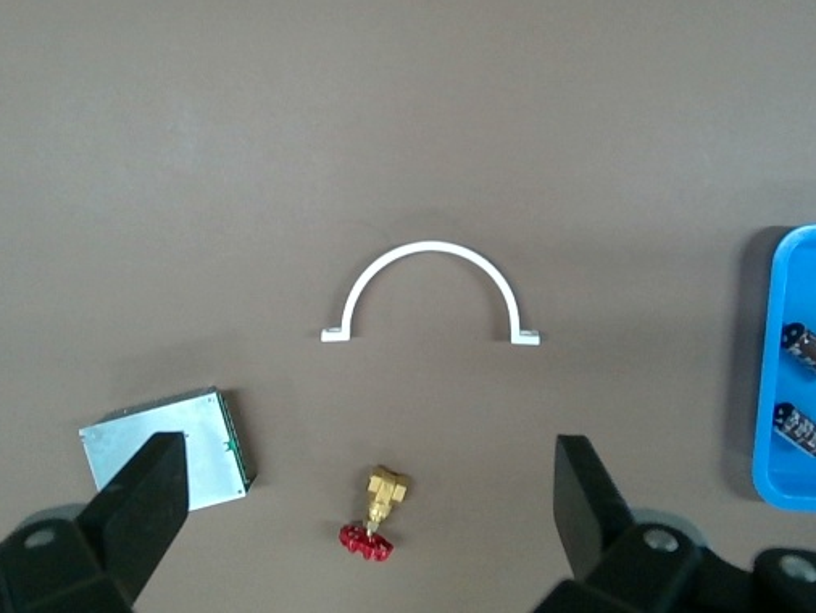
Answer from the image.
[request] Tell the distance of the fingers tips to the white curved plastic hook. [cm]
[reply] From the fingertips, the distance to the white curved plastic hook comes to 40.7cm.
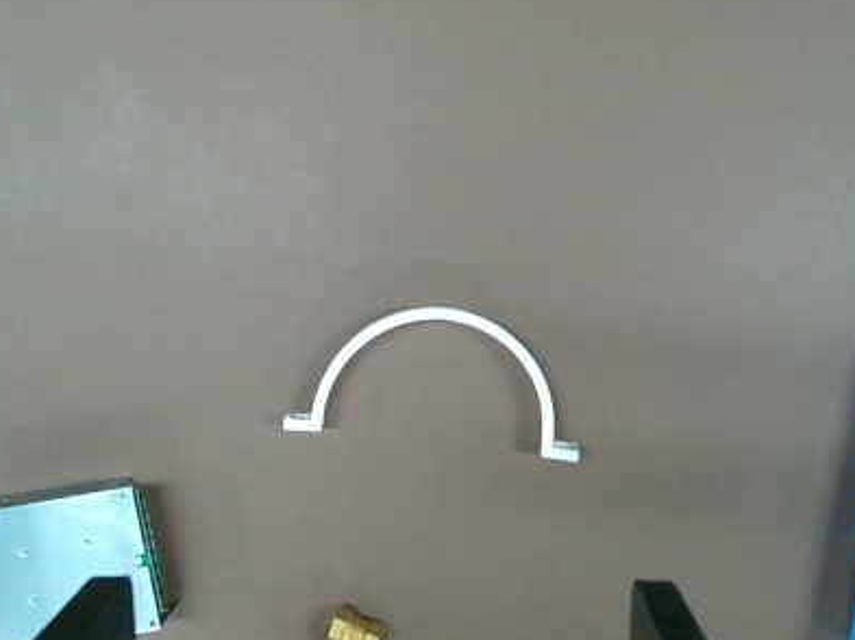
[request] Tell the distance of the fingers tips to the white curved plastic hook. [cm]
[reply] From the fingertips, the distance to the white curved plastic hook comes to 39.7cm.
